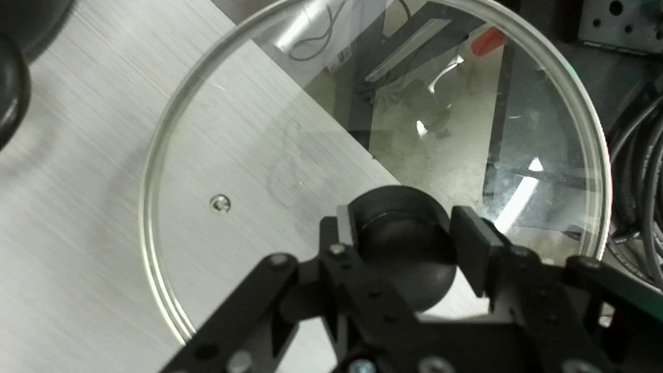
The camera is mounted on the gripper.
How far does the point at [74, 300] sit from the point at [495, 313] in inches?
They're about 12.6 in apart.
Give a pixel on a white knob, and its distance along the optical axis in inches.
I'd need a view that shows the white knob, and this one doesn't.
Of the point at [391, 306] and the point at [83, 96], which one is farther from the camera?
The point at [83, 96], I'd say.
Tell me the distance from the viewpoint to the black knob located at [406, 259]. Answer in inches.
It's 6.0 in away.
